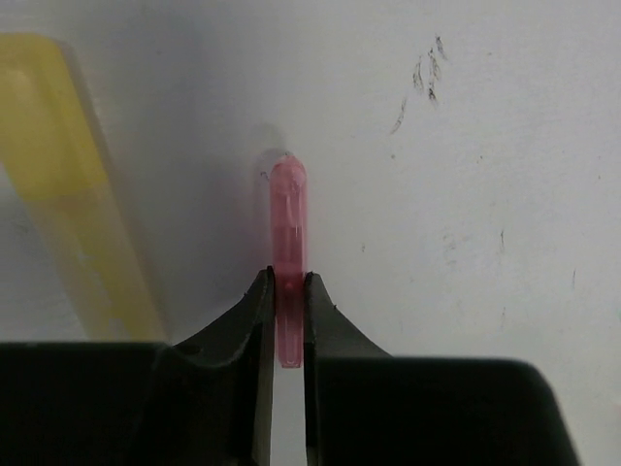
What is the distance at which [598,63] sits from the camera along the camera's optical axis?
19.9 centimetres

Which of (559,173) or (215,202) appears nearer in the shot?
(215,202)

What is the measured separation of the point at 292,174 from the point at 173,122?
0.147 ft

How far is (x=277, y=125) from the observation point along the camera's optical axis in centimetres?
14.2

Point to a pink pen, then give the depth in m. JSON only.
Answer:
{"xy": [287, 227], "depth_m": 0.145}

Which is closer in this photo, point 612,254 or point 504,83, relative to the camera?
point 504,83

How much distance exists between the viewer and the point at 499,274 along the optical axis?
8.75 inches

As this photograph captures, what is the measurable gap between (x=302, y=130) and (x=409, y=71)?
5.3cm

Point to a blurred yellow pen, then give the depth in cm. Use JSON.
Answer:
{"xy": [69, 194], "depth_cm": 11.2}

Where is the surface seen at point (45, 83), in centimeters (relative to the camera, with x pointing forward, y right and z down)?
(10.0, -7.0, -4.1)

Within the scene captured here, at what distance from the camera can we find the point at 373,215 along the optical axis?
172 millimetres

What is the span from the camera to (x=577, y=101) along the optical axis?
0.664 ft

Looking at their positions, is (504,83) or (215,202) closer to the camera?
(215,202)

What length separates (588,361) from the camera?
0.30m

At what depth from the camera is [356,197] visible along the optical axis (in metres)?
0.17

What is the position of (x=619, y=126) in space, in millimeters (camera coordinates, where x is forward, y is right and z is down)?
(223, 184, -65)

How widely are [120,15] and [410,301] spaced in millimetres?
173

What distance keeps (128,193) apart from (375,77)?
0.10 meters

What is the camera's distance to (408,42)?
152mm
